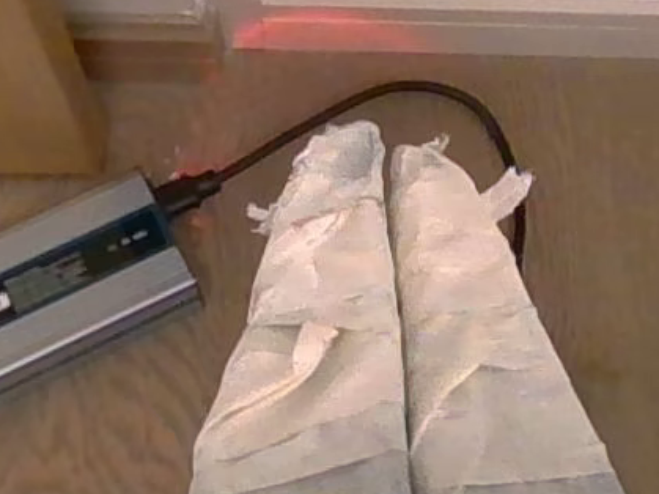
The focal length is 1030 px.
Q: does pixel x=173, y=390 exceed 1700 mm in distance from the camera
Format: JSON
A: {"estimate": false}
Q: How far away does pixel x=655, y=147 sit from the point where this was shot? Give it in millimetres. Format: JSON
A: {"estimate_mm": 811}
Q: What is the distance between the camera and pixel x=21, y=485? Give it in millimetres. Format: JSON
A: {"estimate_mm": 704}
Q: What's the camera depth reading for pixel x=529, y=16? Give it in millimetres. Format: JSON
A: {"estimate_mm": 801}
